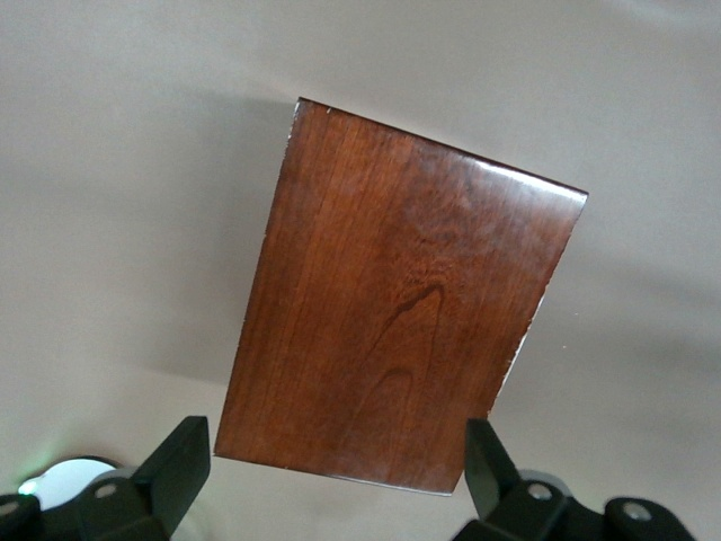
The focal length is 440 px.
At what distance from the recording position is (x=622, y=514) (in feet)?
0.311

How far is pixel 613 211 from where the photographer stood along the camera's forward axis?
608 mm

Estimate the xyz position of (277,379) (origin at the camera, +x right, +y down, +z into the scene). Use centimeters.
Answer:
(-8.1, 9.7, 40.8)

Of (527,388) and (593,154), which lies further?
(527,388)

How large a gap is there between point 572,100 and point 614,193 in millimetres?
142

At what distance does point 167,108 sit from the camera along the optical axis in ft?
1.708

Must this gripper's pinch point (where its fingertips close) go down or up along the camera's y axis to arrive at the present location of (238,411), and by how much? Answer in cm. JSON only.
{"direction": "down", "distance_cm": 6.8}

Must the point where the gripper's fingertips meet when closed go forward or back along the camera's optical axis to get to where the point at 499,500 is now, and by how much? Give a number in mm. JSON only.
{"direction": "back", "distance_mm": 51}

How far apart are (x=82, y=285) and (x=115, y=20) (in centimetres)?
33.0

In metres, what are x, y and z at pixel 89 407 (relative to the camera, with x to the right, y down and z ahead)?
(-0.407, 0.196, 0.642)

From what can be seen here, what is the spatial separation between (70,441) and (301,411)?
46.8 cm

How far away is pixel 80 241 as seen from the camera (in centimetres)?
56.3

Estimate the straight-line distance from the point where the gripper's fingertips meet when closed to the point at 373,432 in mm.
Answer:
288

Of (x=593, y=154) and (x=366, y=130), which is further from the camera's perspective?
(x=593, y=154)

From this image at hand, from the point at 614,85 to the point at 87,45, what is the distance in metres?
0.639

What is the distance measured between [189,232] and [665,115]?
0.645 meters

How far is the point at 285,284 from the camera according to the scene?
0.378m

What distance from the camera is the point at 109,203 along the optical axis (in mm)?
550

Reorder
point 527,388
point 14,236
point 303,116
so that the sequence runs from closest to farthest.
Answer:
1. point 303,116
2. point 14,236
3. point 527,388

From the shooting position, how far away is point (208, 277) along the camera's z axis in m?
0.592

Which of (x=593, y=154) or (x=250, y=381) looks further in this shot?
(x=593, y=154)

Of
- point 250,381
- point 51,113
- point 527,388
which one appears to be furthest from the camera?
point 527,388

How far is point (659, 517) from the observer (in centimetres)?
9.4

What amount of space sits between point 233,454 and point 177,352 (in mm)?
247

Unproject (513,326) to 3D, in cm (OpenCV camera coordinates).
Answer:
(14.1, 4.8, 41.1)

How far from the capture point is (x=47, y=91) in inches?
19.88

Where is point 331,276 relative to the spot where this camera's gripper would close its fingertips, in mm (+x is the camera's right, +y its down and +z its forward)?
(-18, -61, 215)
